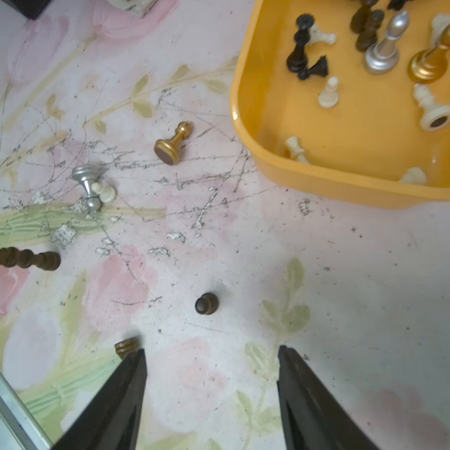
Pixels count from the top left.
You're trying to reach the toppled silver pawn at [84, 183]. Move left or right? -> Left
Robot hand: nearer to the gold pawn at [173, 143] or to the dark pawn at [206, 304]? -> The dark pawn
pointing at the small white pawn at [104, 191]: required horizontal and vertical move -> Left: 100 mm, up: 3 mm
From the gripper's perspective, how far above or below its aim is the toppled silver pawn at [84, 183]? -> Up: 10 mm
The toppled silver pawn at [84, 183] — how far ahead of the fingertips along the approach axis? -> 164 mm
